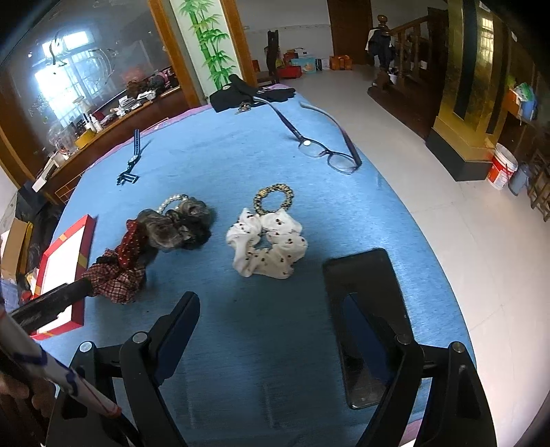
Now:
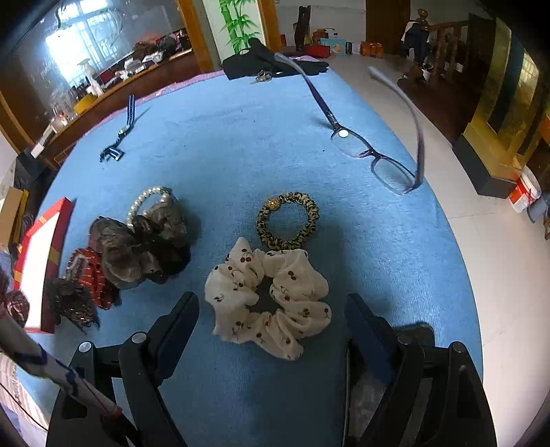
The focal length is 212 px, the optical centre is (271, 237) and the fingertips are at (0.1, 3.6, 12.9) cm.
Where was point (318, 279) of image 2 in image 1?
[295, 222]
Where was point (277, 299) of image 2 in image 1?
[271, 236]
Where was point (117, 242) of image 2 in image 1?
[162, 221]
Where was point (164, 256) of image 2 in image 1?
[194, 231]
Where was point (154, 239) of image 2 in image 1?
[188, 218]
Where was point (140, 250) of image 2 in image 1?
[179, 225]
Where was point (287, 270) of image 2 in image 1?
[275, 219]
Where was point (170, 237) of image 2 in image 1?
[199, 215]
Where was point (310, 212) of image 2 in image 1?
[287, 193]
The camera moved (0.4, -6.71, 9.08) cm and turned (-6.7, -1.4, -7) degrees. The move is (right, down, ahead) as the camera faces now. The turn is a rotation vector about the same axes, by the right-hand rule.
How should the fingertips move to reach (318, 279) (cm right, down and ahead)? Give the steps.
Same point in image 1: (295, 222)
Lens distortion: small
Corrected for the turn = (295, 222) rotated by (6.7, 1.4, 7) degrees = (304, 200)
Disparity in y = 200 − 279 = -79 px
Pixels from centre = 200 − 237 = -37 px
Depth = (focal length × move down − pixels from centre × move ahead) / disparity = (212 × (-6.71) − (-37) × 9.08) / (-79) = (-1422.52 − (-335.96)) / (-79) = -1086.56 / (-79) = 13.8 cm
Right of the camera = (x − centre x) × depth / focal length = (318 − 271) × 13.8 / 212 = 3.1 cm
Down from the camera = (y − centre y) × depth / focal length = (279 − 237) × 13.8 / 212 = 2.7 cm
From the fingertips = (right, down, depth) − fingertips = (3.1, 2.7, 13.8) − (0.1, 3.6, 12.9) = (3.0, -0.9, 0.9) cm
Between the fingers? maybe
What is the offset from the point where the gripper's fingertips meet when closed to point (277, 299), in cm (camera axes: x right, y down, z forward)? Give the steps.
Same point in image 1: (271, 236)
Lens distortion: small
Corrected for the turn = (271, 236) rotated by (6.7, 1.4, 7) degrees = (278, 211)
Disparity in y = 211 − 299 = -88 px
Pixels from centre = 211 − 237 = -26 px
Depth = (focal length × move down − pixels from centre × move ahead) / disparity = (212 × (-6.71) − (-26) × 9.08) / (-88) = (-1422.52 − (-236.08)) / (-88) = -1186.44 / (-88) = 13.5 cm
Right of the camera = (x − centre x) × depth / focal length = (277 − 271) × 13.5 / 212 = 0.4 cm
Down from the camera = (y − centre y) × depth / focal length = (299 − 237) × 13.5 / 212 = 3.9 cm
From the fingertips = (right, down, depth) − fingertips = (0.4, 3.9, 13.5) − (0.1, 3.6, 12.9) = (0.3, 0.3, 0.6) cm
Between the fingers? yes
